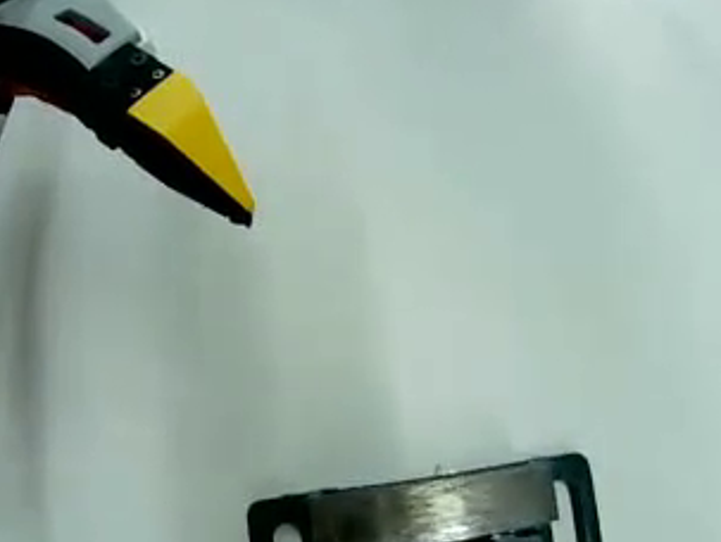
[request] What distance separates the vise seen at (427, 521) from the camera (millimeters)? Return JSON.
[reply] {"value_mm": 136}
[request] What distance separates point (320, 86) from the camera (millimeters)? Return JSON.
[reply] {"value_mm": 282}
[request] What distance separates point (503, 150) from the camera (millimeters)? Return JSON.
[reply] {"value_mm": 255}
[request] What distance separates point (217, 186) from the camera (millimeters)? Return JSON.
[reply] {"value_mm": 143}
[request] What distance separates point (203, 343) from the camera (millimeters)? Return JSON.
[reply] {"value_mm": 213}
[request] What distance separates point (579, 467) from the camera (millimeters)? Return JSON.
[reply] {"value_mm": 176}
